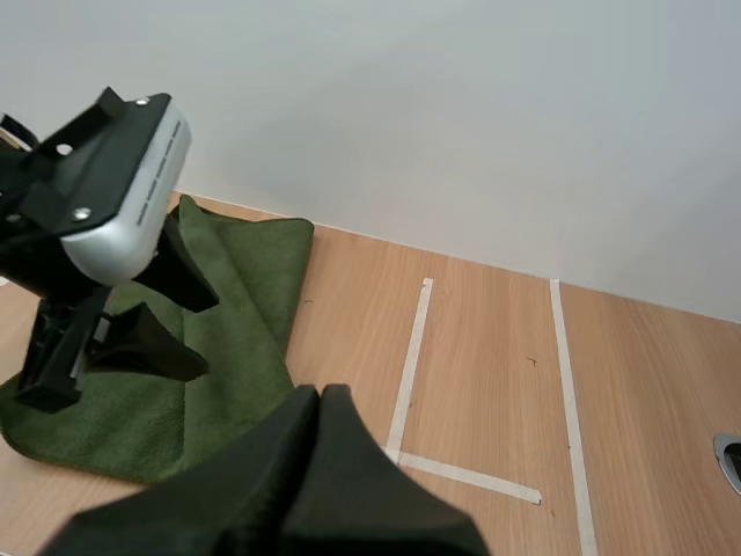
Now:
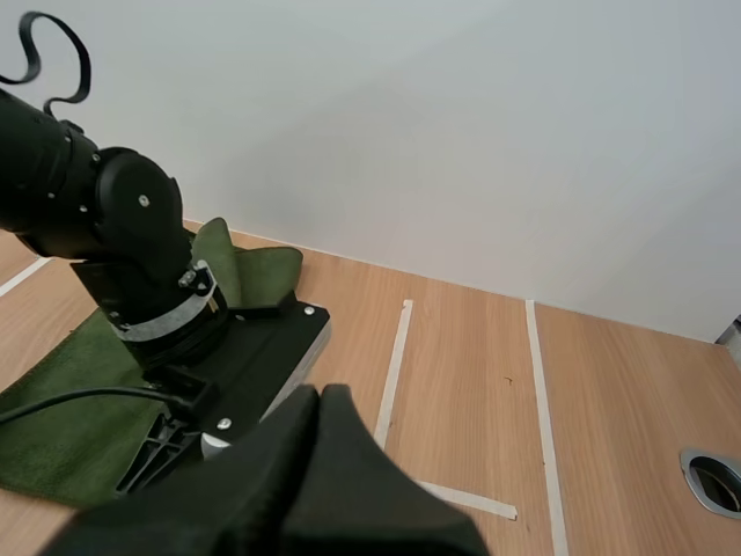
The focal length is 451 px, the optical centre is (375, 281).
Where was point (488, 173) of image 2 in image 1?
[512, 145]
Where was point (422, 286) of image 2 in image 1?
[442, 265]
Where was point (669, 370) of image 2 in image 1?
[702, 352]
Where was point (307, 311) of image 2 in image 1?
moved
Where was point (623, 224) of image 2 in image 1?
[656, 198]
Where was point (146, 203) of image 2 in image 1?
moved
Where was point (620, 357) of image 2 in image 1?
[649, 339]
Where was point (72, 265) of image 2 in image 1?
moved
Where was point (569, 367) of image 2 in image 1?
[595, 349]
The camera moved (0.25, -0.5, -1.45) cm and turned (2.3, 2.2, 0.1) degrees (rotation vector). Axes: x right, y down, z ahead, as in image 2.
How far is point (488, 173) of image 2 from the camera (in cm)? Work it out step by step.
Same point in image 1: (512, 145)
Lens distortion: small
Corrected for the turn = (512, 145) rotated by (-2.3, -2.2, -0.1) degrees = (492, 166)
Shift in y = 166 − 173 = -7 px, too small to triangulate
Depth by eye ≈ 52.2 cm
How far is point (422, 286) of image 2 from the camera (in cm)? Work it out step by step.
Same point in image 1: (442, 265)
Lens distortion: small
Corrected for the turn = (442, 265) rotated by (-2.3, -2.2, -0.1) degrees = (424, 283)
Shift in y = 283 − 286 = -3 px, too small to triangulate
Depth by eye ≈ 61.0 cm
